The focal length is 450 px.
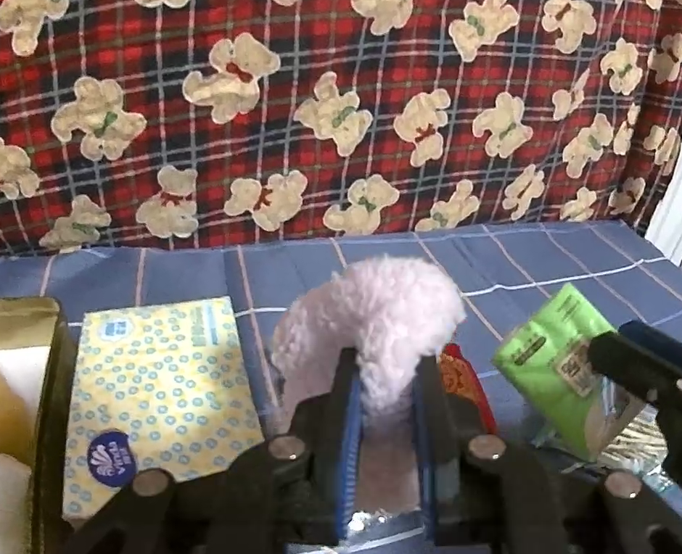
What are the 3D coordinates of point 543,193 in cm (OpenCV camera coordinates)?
(25.0, -10.2, 50.1)

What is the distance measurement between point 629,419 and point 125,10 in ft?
1.27

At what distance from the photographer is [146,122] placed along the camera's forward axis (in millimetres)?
309

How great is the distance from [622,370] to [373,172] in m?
0.32

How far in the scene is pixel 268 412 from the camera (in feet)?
0.82

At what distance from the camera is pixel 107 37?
25.3 centimetres

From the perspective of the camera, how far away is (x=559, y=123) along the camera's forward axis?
1.437 ft

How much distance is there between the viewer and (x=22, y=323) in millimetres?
235

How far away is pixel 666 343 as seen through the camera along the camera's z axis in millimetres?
155

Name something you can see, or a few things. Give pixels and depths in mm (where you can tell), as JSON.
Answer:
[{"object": "open gold tin", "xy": [38, 335], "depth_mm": 243}, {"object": "fluffy pale pink ring", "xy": [379, 320]}, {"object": "yellow dotted tissue box", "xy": [157, 393], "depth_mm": 188}]

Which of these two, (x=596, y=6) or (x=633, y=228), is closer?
(x=596, y=6)

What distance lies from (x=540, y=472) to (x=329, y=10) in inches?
13.42

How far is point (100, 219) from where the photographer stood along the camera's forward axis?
0.35 m

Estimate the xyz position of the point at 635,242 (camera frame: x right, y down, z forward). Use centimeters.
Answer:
(40.2, -4.3, 50.9)

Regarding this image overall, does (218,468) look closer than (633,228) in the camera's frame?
Yes

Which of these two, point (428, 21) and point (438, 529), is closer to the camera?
point (438, 529)

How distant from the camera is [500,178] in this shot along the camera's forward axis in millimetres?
466

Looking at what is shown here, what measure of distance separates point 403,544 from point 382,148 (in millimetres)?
335
